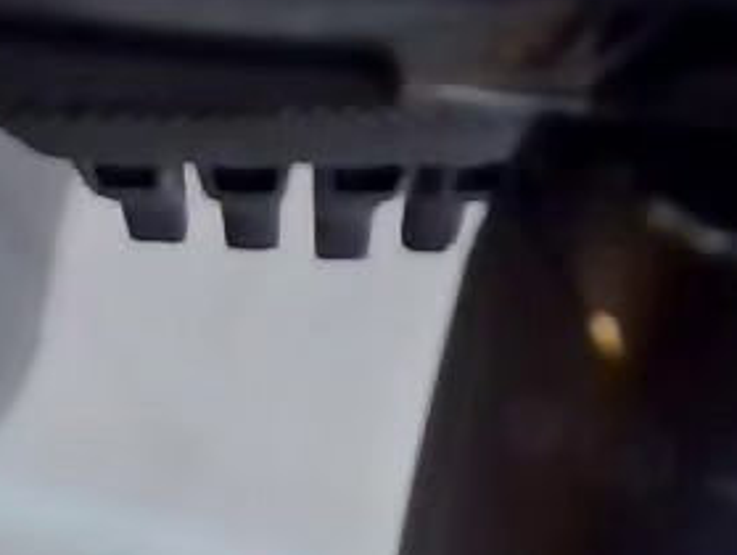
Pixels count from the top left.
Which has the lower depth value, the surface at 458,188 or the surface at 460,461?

the surface at 460,461

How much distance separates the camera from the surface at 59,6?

about 4.9 cm

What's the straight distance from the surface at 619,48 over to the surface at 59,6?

about 3.5 cm

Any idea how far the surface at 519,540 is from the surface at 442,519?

about 0.8 cm

